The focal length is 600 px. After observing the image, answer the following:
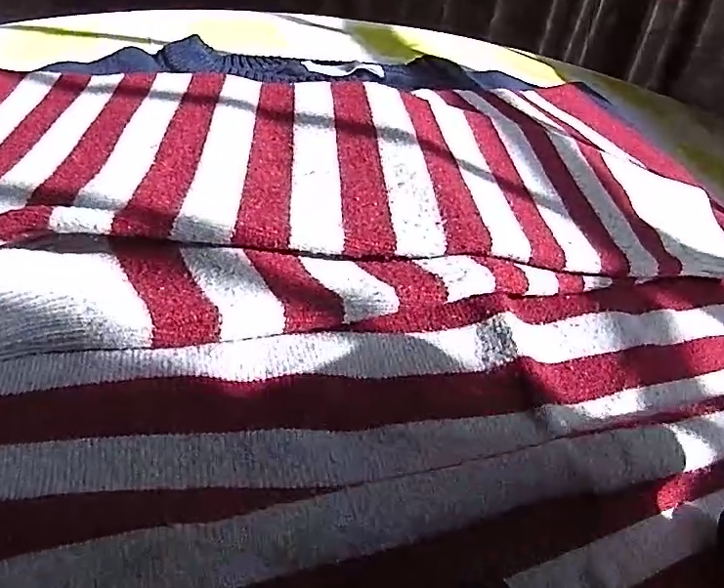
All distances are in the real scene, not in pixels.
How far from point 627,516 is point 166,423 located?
11.8 cm

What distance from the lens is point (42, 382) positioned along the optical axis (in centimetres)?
12.7

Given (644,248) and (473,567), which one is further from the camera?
(644,248)

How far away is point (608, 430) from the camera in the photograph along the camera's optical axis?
0.145 meters

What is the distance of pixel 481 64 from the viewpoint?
0.396m

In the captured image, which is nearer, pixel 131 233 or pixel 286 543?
pixel 286 543

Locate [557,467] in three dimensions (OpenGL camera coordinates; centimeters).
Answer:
(4.7, -3.8, -13.3)

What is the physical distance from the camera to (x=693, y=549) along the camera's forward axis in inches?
5.48

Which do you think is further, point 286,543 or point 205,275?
point 205,275

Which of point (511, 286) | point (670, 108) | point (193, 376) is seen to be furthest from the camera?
point (670, 108)

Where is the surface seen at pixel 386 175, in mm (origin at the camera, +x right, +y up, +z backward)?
(10, 41, -209)

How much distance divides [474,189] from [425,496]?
12.7 cm

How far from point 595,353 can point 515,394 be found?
0.042m

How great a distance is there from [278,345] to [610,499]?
0.313 ft

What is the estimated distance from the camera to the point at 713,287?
245mm

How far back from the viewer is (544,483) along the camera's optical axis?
13.1cm

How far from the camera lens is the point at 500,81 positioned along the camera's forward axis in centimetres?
35.8

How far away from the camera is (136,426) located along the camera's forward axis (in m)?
0.125

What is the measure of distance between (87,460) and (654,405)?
167 mm

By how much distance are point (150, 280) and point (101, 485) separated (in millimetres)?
60

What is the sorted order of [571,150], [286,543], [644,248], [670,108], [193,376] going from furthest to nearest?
1. [670,108]
2. [571,150]
3. [644,248]
4. [193,376]
5. [286,543]

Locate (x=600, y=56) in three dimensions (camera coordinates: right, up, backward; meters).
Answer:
(0.282, 0.274, -0.612)

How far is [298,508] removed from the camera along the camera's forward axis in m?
0.111
